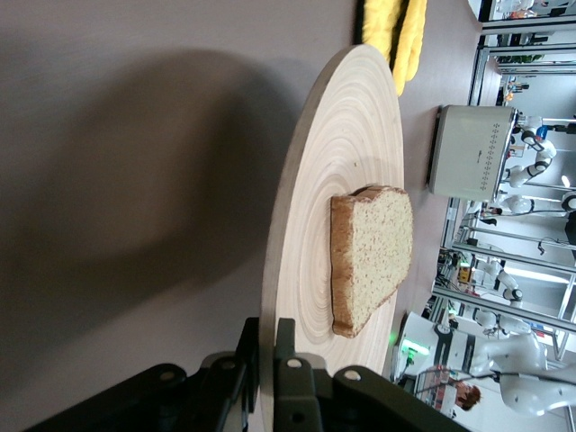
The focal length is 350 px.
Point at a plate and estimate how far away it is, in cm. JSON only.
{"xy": [351, 135], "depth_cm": 24.3}
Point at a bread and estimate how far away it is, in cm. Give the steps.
Location: (373, 253)
Edge pixels: (371, 185), (371, 315)
Size in pixels = 315 − 185 = 130 px
Real size ≈ 10.3 cm
Distance from the camera = focal length × real size ÷ size in pixels = 350 × 10.3 ÷ 130 = 27.7 cm
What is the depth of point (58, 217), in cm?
15.4
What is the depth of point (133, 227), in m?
0.19
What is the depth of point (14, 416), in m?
0.15
